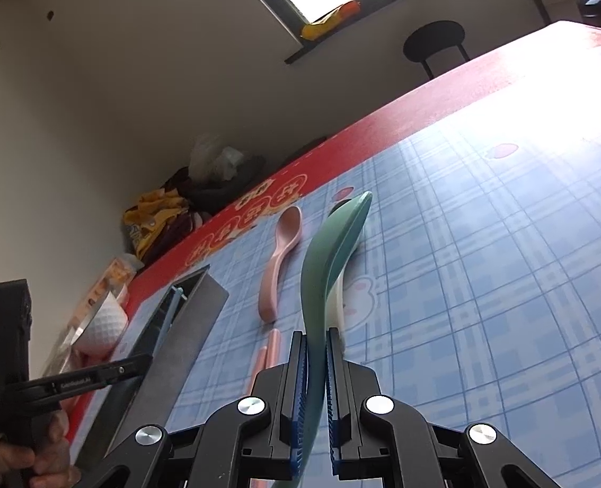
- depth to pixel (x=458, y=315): 6 in
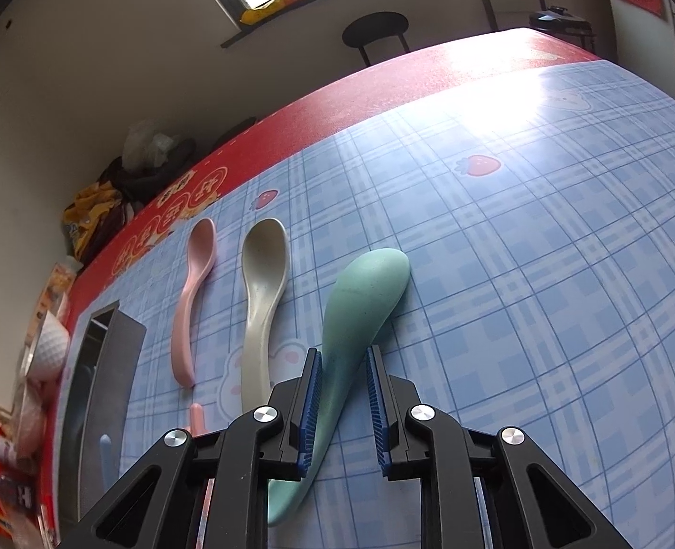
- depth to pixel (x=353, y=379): 5 in
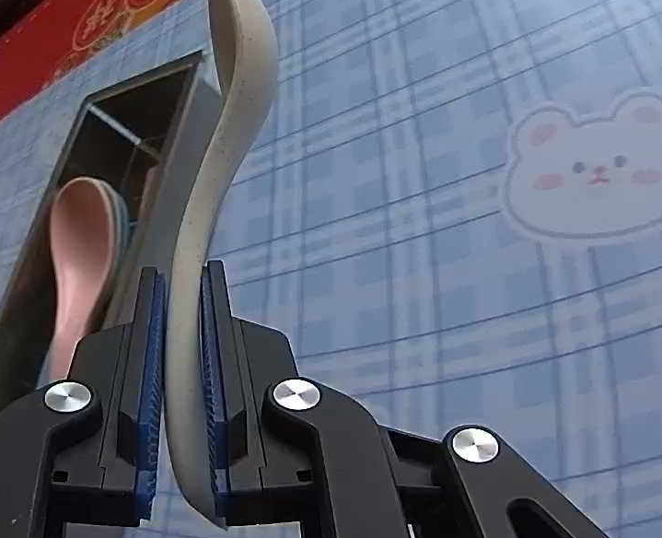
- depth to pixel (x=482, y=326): 7 in
